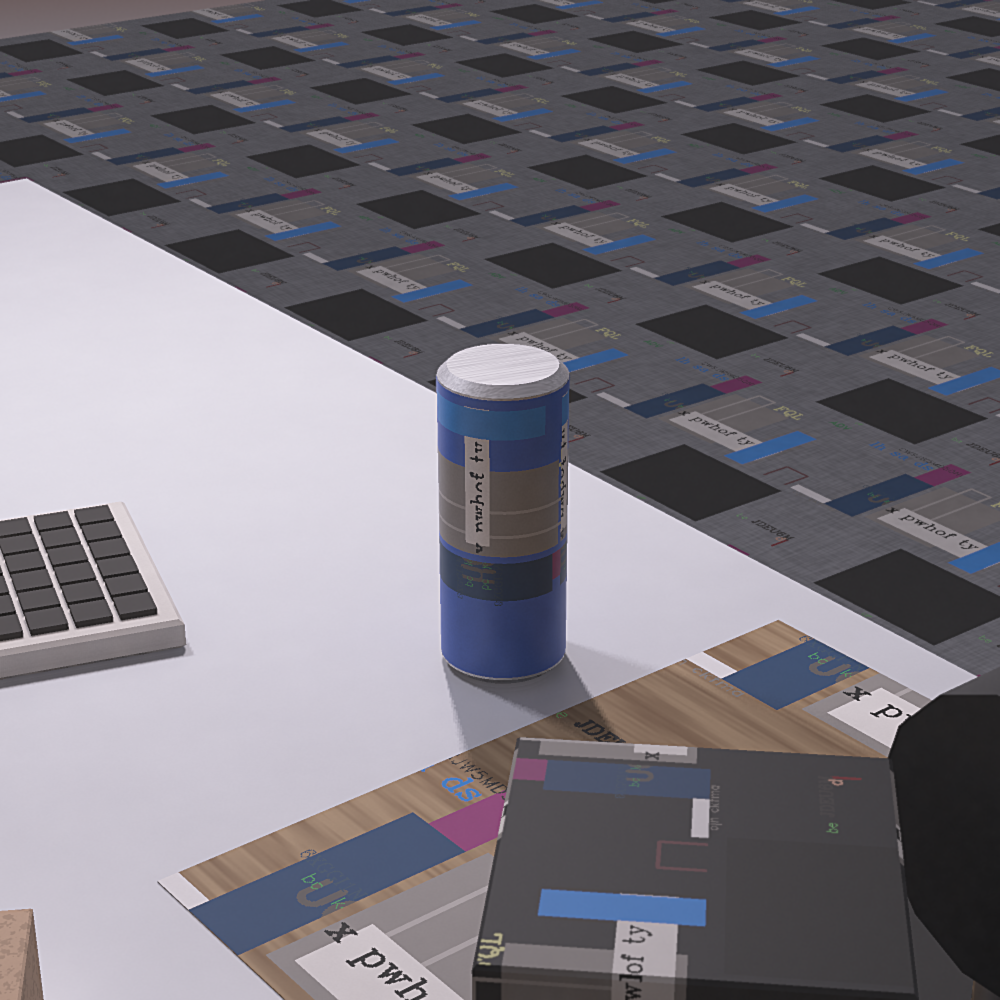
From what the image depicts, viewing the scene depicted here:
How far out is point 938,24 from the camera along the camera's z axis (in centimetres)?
513.1

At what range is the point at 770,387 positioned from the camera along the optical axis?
2.97 m

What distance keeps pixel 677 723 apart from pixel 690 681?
0.112 feet

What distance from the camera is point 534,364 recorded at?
2.698 ft

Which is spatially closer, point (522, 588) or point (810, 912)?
point (810, 912)

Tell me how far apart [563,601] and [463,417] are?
98 mm

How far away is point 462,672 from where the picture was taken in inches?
33.87

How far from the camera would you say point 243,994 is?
26.70 inches

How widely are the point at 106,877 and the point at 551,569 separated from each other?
220mm

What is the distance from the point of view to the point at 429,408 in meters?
1.13

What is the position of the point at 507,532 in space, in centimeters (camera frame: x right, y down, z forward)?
(0.3, 1.3, 82.5)

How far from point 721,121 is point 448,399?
359.9 centimetres

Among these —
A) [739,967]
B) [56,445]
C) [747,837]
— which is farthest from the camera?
[56,445]

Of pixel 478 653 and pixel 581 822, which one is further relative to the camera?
pixel 478 653

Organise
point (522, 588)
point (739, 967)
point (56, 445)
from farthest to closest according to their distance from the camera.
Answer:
point (56, 445)
point (522, 588)
point (739, 967)

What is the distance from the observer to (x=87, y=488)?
1035mm

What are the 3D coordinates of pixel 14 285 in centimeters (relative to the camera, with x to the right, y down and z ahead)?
(-30.9, -13.7, 131.3)

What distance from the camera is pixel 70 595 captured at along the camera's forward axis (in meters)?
0.90

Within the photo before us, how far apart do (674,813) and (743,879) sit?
0.078 feet

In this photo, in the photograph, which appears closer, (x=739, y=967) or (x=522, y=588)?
(x=739, y=967)

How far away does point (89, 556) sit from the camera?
36.85 inches

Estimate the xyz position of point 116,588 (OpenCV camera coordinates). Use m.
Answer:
(-0.168, 0.039, 0.901)

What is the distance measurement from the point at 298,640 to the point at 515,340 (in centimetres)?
227.5
